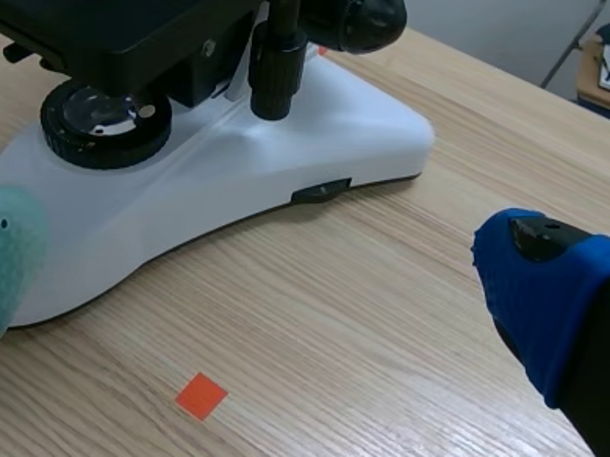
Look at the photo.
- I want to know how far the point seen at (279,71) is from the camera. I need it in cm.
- 29.7 centimetres
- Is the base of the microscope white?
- Yes, the base is white.
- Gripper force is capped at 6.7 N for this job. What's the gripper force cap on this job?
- 6.7 N
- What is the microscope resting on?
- It's resting on a wood-grain tabletop.
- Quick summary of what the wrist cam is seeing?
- A white and black microscope sits on a light wood-grain table, with a blue-covered gripper finger at the right, a teal one at the left edge, and a small orange-red square on the tabletop.
